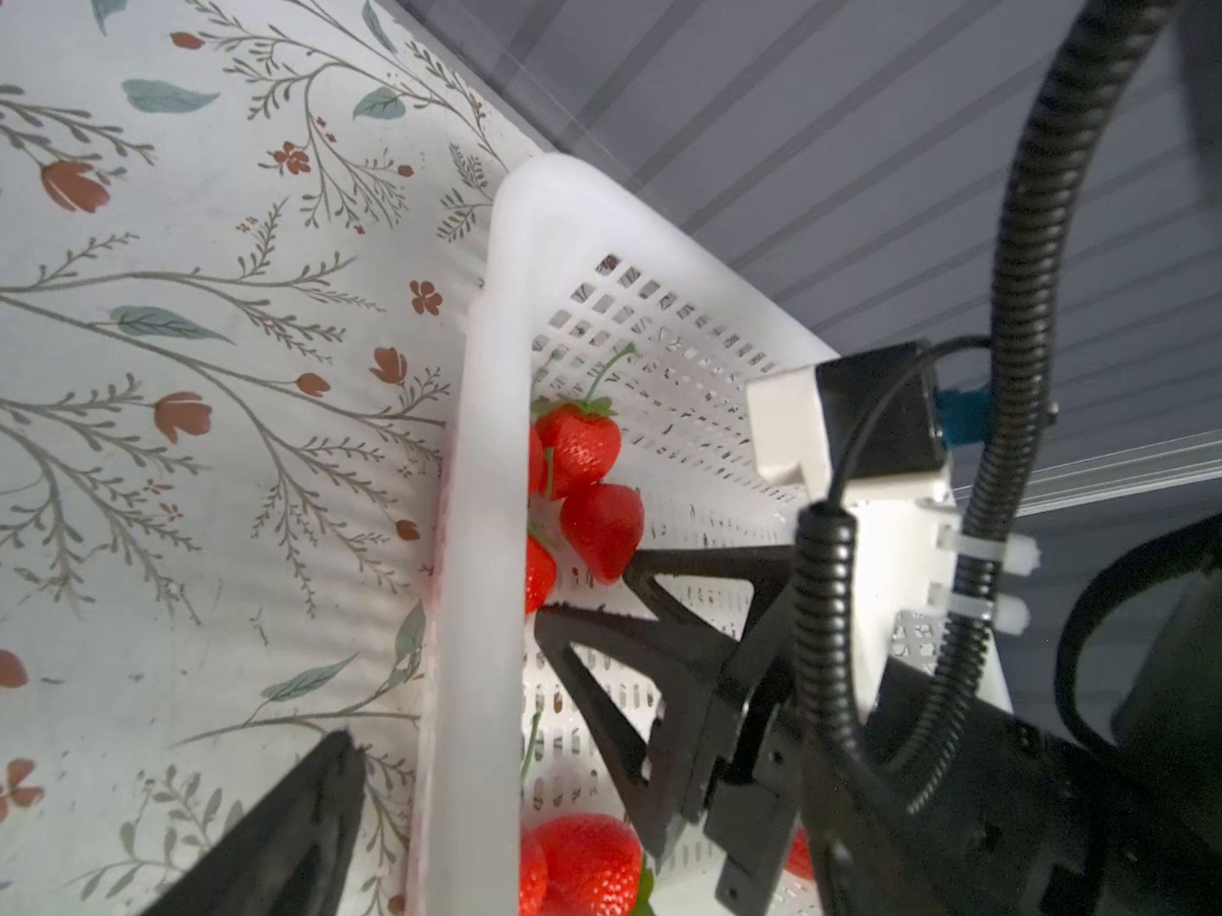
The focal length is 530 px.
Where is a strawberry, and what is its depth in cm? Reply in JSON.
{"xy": [609, 550], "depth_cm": 23.3}
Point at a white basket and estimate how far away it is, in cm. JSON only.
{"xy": [599, 279], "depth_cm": 20.3}
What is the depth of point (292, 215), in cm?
20.8
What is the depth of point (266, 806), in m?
0.074
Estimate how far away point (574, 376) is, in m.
0.247
